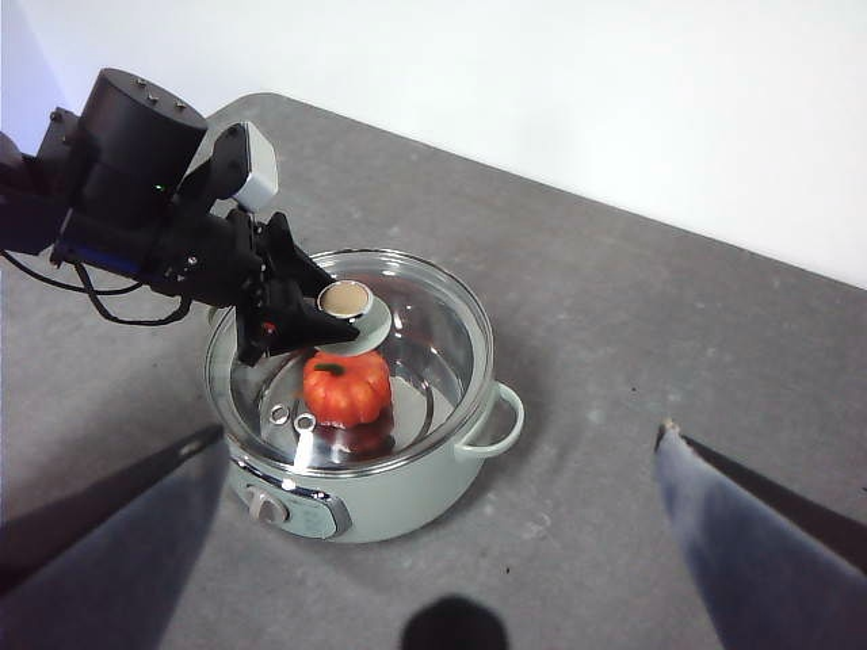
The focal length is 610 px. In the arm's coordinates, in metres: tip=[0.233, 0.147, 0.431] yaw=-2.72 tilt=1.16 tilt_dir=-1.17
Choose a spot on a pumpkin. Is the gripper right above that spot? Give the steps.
Pumpkin: pixel (347, 385)
Spot straight below the gripper: below the image
Error right in the image: about -0.069 m
Error up in the image: about 0.259 m
Image right, in the arm's axes = (cos(yaw), sin(yaw)) = (cos(-2.72), sin(-2.72)) = (-0.912, -0.409)
Image up, in the arm's axes = (-sin(yaw), cos(yaw)) = (0.409, -0.912)
Move = error right * image right + error up * image up = -0.069 * (-0.912, -0.409) + 0.259 * (0.409, -0.912) = (0.169, -0.208) m
Target = tip + move = (0.233, 0.147) + (0.169, -0.208) = (0.402, -0.061) m
Distance to move = sqrt(0.169^2 + (-0.208)^2) = 0.268 m
Lined up (within 0.02 m)? 0.268 >= 0.02, so no
